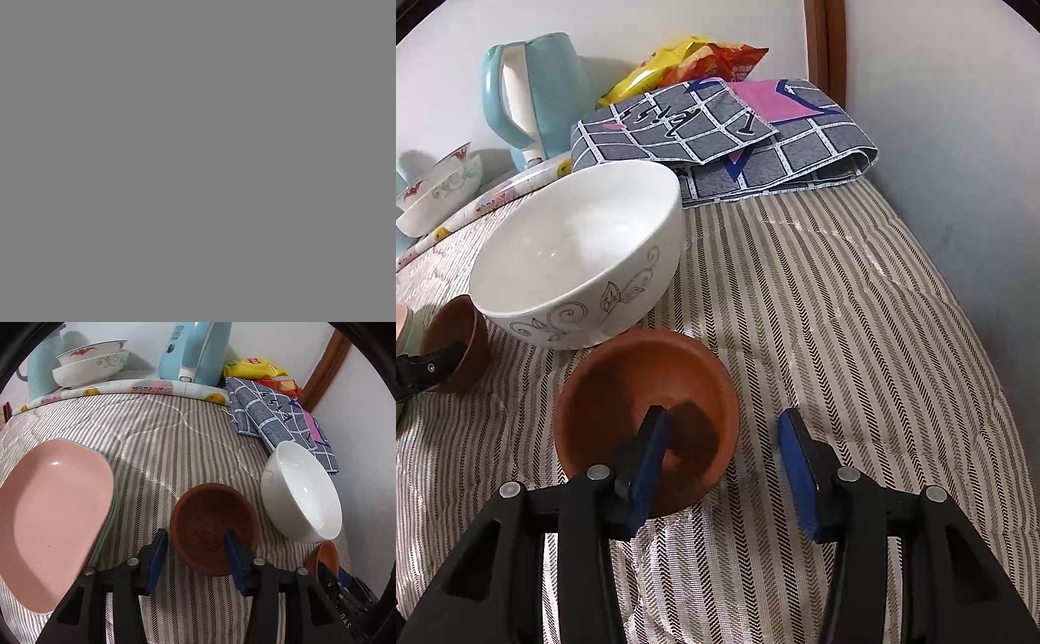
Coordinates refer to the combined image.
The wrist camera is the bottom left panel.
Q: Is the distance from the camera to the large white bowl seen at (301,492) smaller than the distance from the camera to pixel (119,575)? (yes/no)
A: no
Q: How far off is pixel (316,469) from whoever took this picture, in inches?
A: It's 6.2 in away.
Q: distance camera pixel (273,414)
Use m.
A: The camera is 0.177 m from pixel (273,414).
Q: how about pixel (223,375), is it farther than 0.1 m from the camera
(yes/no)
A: yes
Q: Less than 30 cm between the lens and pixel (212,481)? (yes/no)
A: yes
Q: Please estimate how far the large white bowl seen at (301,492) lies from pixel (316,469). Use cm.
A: Just about 4.1 cm.
